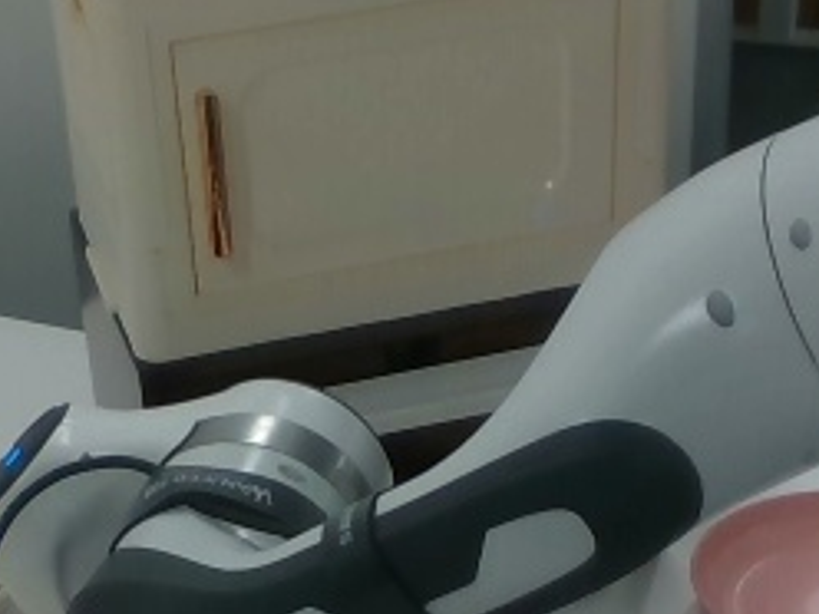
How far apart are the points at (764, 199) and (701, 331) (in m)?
0.05
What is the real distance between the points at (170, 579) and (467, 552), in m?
0.12
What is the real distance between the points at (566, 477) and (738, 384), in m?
0.06
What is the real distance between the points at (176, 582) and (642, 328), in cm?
19.1
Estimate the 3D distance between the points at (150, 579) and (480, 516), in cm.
13.2
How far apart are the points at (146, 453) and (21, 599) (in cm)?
9.3
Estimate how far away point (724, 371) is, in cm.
65.2
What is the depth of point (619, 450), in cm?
65.3
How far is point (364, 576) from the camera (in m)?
0.70
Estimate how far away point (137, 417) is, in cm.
83.9
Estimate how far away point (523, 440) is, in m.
0.67
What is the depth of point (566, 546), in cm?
67.4
